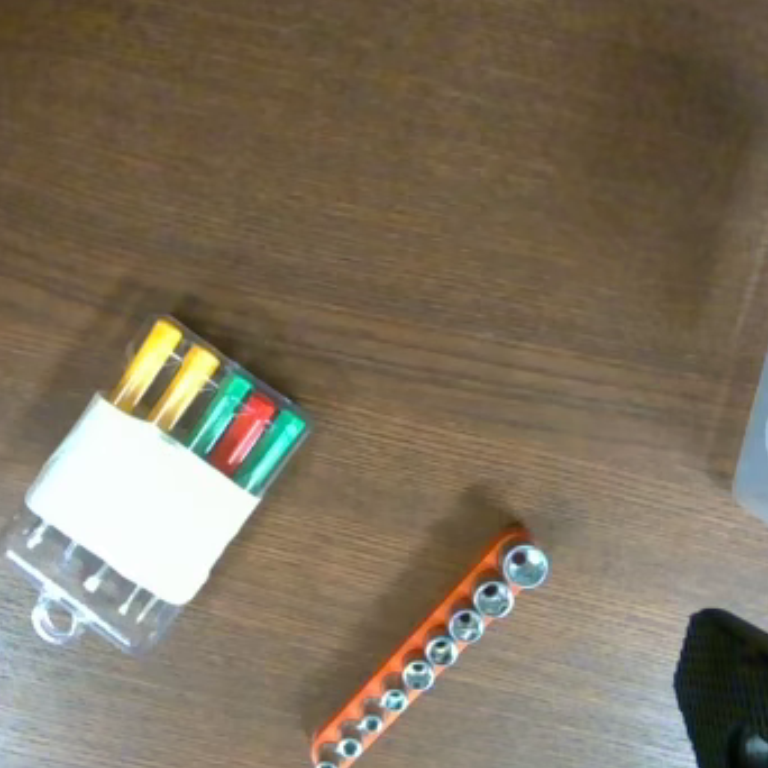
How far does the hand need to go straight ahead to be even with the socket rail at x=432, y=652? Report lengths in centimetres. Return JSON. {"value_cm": 12.8}
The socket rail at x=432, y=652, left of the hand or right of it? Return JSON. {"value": "right"}
